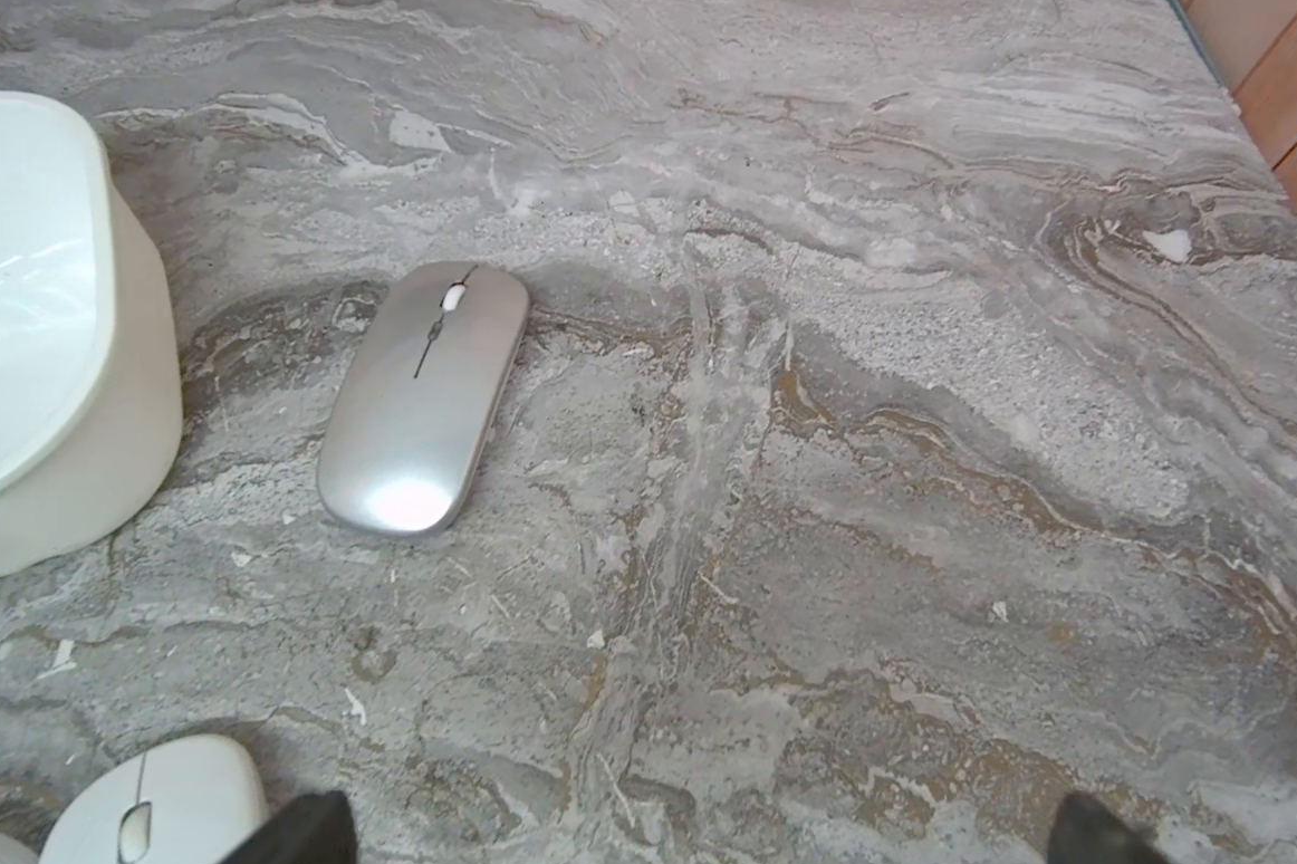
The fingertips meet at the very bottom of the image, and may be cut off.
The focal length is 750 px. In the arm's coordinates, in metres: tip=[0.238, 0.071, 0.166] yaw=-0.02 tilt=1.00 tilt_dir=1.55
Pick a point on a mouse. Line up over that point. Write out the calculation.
Mouse: pixel (419, 399)
Spot straight below the gripper: (704, 863)
Gap right in the picture ≈ -0.106 m
Gap up in the picture ≈ 0.138 m
Picture right, in the arm's axes = (cos(yaw), sin(yaw)) = (cos(-0.02), sin(-0.02)) = (1.000, -0.020)
Picture up, in the arm's axes = (-sin(yaw), cos(yaw)) = (0.020, 1.000)
Move = gap right × picture right + gap up × picture up = -0.106 × (1.000, -0.020) + 0.138 × (0.020, 1.000) = (-0.103, 0.140) m
Goal = tip + move = (0.238, 0.071) + (-0.103, 0.140) = (0.135, 0.211) m
Length of the move = √((-0.103)² + 0.140²) = 0.174 m
Lined up to begin with (within 0.02 m)? 0.174 ≥ 0.02, so no
